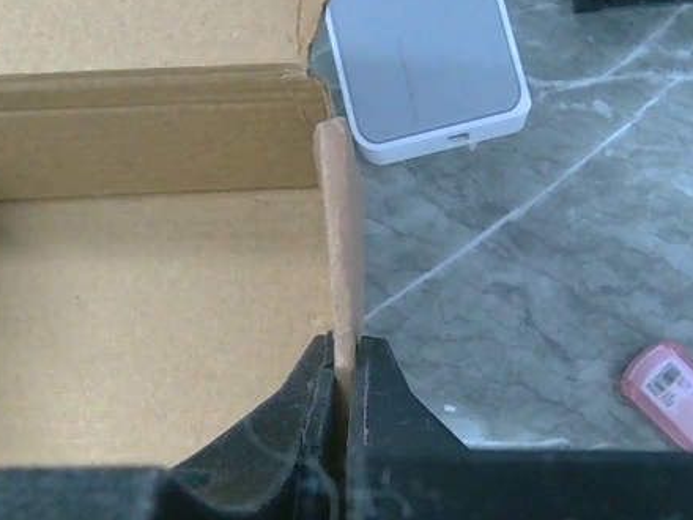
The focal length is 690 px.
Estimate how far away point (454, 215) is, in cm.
27.9
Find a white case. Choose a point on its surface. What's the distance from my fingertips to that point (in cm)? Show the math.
Where the fingertips would meet: pixel (354, 352), depth ≈ 14.9 cm
White case: pixel (430, 73), depth ≈ 26.4 cm
Ahead = object depth - fingertip depth = 26.4 - 14.9 = 11.5 cm
Right of the fingertips ≈ 2.5 cm
Down from the fingertips ≈ -9.3 cm
Straight-line distance = sqrt(ahead^2 + right^2 + down^2) = sqrt(11.5^2 + 2.5^2 + (-9.3)^2) = 15.0 cm
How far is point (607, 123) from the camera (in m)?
0.278
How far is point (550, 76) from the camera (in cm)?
28.3
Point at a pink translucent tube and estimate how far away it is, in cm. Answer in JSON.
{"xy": [667, 386], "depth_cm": 25.0}
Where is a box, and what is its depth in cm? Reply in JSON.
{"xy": [32, 260], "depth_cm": 17.9}
